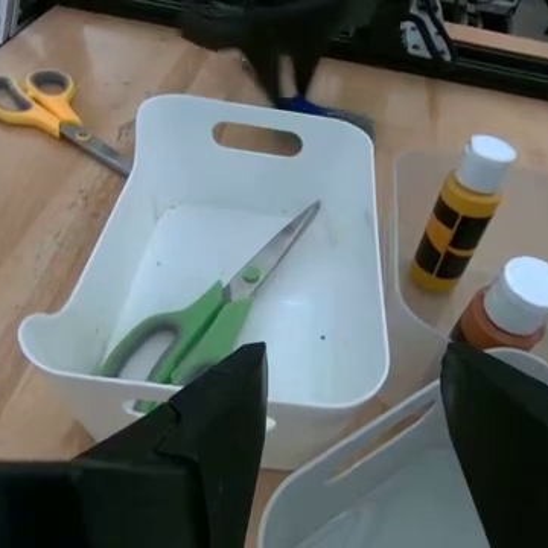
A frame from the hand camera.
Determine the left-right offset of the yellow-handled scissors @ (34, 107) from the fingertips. Looks like 22.5 cm to the left.
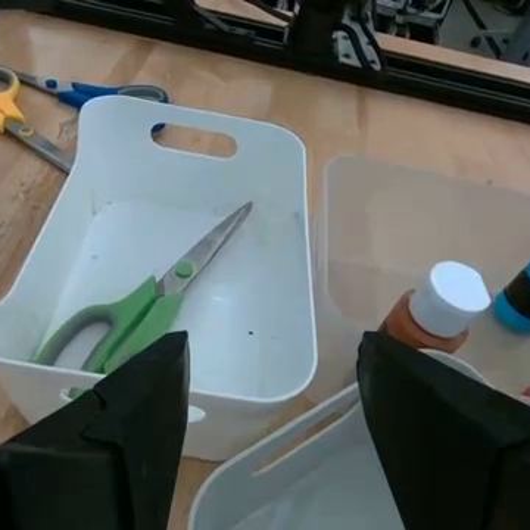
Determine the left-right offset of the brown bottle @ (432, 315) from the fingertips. Looks like 7.7 cm to the right.
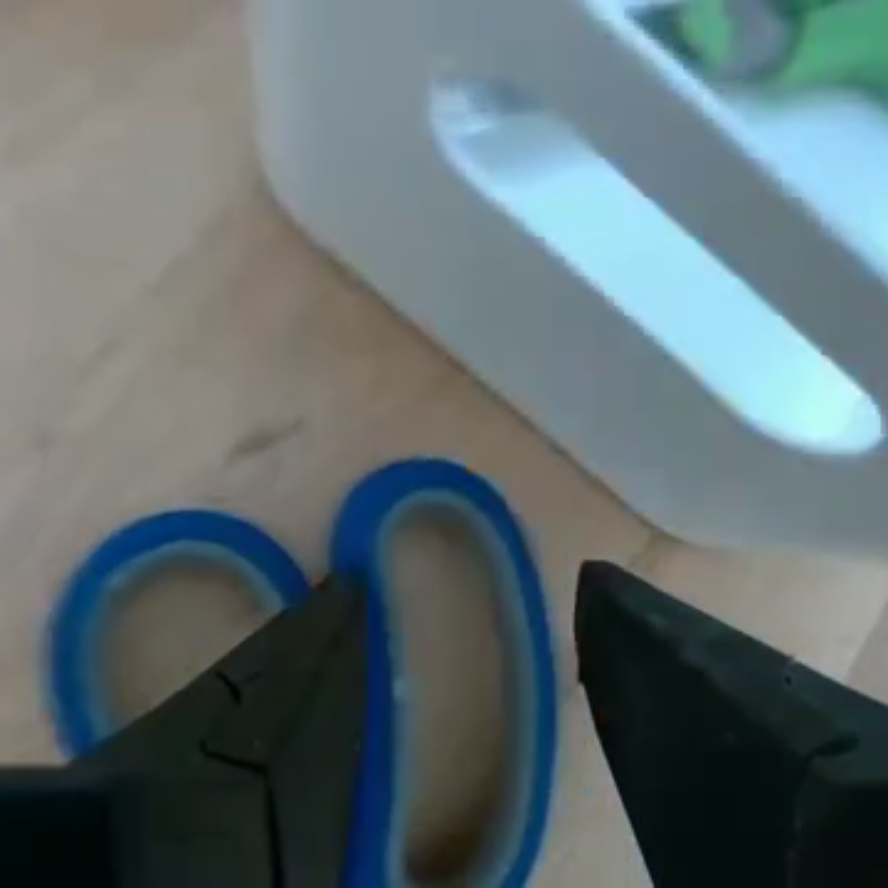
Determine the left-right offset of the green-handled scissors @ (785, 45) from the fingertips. Looks like 6.5 cm to the right.
